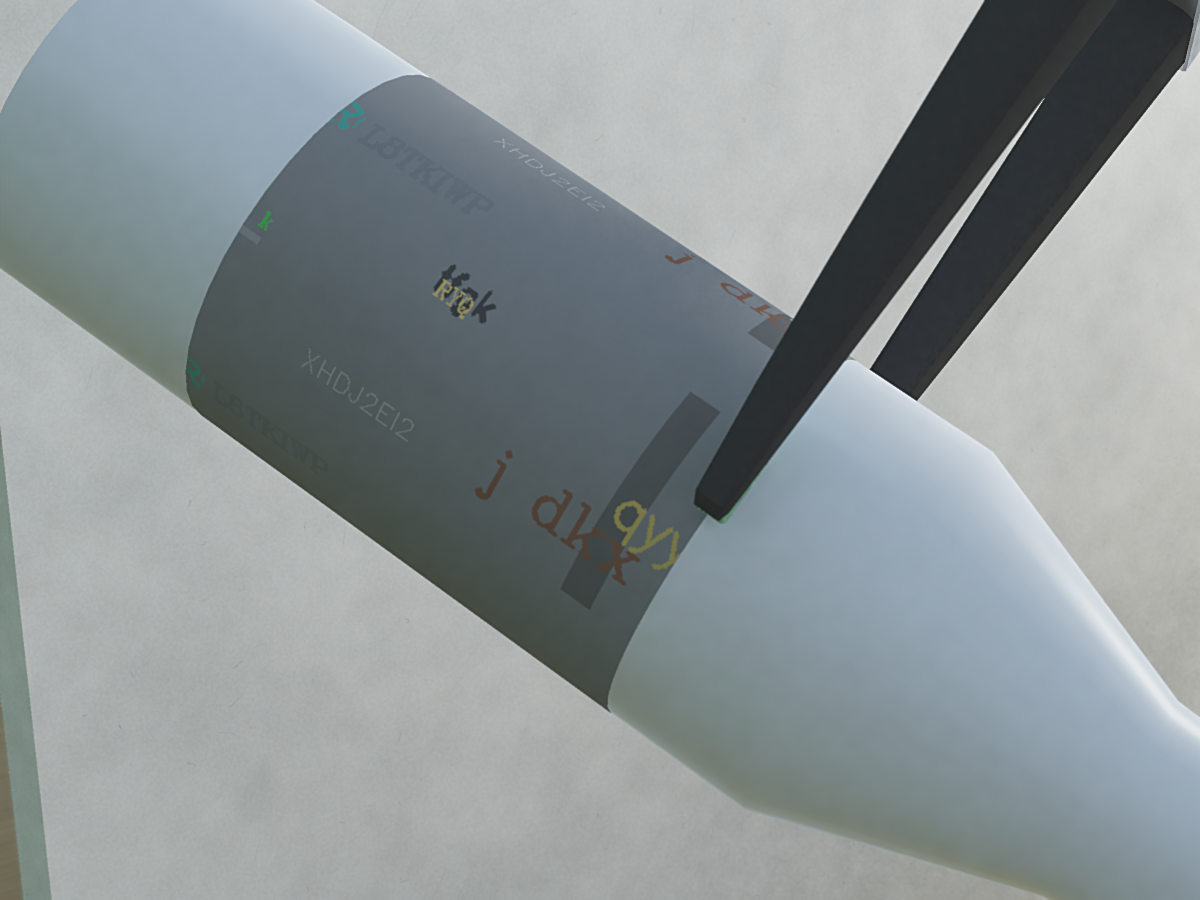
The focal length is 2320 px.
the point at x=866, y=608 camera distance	292 millimeters.
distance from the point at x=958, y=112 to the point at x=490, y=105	377 millimeters.
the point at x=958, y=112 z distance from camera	277 millimeters.
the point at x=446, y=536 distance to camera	312 millimeters.
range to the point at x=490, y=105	642 millimeters.
